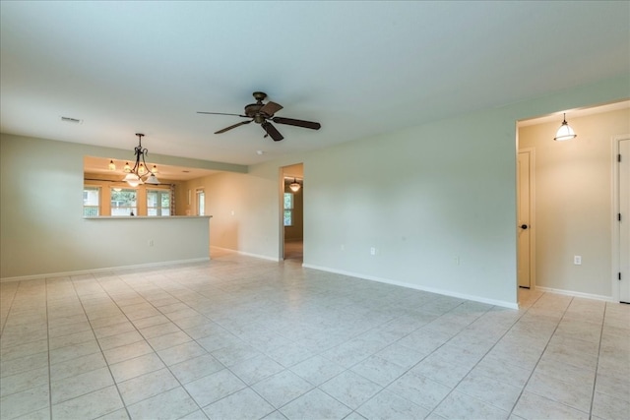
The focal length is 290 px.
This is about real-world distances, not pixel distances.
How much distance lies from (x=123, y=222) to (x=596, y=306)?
7.78 metres

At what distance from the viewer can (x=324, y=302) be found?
12.2 ft

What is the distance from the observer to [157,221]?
20.8 ft

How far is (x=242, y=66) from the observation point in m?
2.55

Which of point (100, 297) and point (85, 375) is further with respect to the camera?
point (100, 297)

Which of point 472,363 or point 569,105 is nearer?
point 472,363

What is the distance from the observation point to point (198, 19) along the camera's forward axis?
1.94 m

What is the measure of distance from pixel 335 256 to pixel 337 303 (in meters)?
1.89

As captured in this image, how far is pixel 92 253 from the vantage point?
5488 millimetres

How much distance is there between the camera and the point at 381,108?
11.8 feet

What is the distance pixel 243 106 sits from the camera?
3.48 m

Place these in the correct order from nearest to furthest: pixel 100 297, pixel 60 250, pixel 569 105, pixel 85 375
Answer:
pixel 85 375 → pixel 569 105 → pixel 100 297 → pixel 60 250

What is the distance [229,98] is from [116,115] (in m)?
1.76

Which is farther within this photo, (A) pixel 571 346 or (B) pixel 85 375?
(A) pixel 571 346

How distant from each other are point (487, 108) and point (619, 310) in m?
2.83

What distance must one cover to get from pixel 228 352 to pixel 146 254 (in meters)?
4.76

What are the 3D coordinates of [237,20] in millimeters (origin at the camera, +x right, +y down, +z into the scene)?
(-526, -1294, 1953)

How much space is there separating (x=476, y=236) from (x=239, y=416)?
11.1 feet

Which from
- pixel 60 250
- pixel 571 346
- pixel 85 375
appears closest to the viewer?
pixel 85 375

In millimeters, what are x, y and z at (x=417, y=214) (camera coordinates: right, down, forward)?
(1544, 74, 4305)

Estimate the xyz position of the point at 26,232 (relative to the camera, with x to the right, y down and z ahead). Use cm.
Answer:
(-494, 39, 491)

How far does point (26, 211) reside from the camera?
16.1 feet

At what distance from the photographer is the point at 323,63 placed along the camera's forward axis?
2.51 meters
